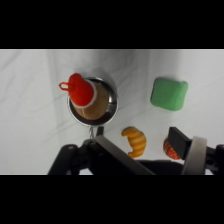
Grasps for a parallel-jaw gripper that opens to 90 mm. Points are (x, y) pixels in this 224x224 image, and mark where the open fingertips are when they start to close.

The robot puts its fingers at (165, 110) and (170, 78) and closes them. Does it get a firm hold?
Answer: Yes

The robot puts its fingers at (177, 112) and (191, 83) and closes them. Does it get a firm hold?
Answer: No

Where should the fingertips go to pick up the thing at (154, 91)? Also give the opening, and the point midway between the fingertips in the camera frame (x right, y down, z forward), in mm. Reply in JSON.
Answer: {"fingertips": [[162, 109], [173, 79]], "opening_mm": 90, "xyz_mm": [160, -53, 347]}

